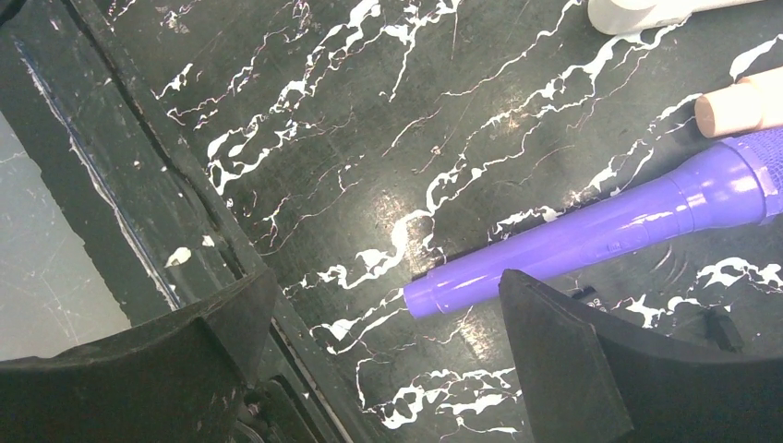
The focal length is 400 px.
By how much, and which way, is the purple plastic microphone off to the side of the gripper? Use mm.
right: 171
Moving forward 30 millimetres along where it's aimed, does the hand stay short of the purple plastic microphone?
Yep.
